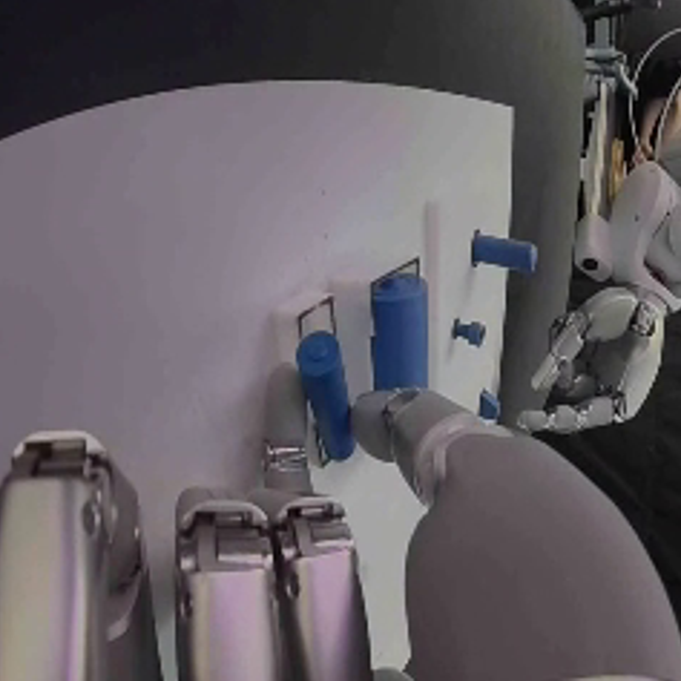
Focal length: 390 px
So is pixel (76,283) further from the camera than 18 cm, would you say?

nope

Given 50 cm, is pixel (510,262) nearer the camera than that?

yep

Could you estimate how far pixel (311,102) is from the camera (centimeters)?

Looks like 14.8 cm.

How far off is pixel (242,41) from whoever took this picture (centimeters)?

The depth is 12.2 cm.

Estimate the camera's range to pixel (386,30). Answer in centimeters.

Looks like 17.6 cm.

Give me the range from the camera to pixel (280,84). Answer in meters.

0.136 m from the camera.

